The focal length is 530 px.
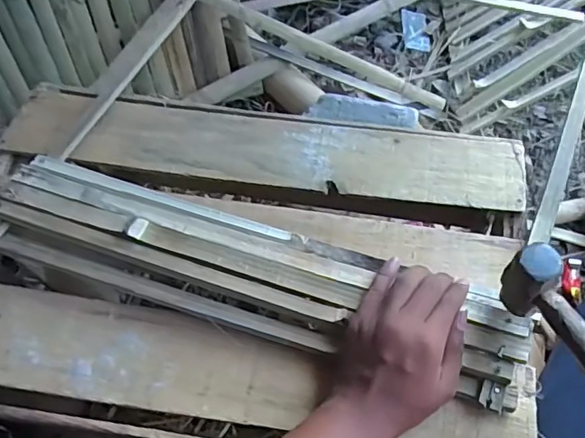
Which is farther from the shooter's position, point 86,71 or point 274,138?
point 86,71

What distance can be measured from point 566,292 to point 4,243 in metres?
0.795

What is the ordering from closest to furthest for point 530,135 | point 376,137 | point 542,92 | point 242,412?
point 242,412, point 376,137, point 542,92, point 530,135

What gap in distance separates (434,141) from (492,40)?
509 millimetres

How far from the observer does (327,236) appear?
0.534 m

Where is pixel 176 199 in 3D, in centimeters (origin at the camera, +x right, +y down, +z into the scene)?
(-11.4, -2.0, 55.3)

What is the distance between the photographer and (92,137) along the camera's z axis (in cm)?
63.0

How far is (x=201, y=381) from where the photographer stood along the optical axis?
49.5 cm

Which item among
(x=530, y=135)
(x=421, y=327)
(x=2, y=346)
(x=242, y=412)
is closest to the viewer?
(x=421, y=327)

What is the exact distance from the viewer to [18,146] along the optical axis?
25.07 inches

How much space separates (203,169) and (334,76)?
49.5 cm

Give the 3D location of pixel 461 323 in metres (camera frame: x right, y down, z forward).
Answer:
(0.143, 0.088, 0.430)

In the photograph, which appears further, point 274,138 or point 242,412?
point 274,138

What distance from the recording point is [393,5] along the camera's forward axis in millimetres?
1003

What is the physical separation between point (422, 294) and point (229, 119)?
1.080 ft

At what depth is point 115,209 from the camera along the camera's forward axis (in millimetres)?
541

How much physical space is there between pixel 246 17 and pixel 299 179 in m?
0.445

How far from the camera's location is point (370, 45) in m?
1.098

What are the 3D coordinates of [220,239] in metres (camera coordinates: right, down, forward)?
(-0.066, 0.019, 0.514)

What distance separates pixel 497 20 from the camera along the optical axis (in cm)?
101.5

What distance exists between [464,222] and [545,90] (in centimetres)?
25.7

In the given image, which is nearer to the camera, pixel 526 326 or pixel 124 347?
pixel 526 326

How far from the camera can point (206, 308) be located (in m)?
0.509
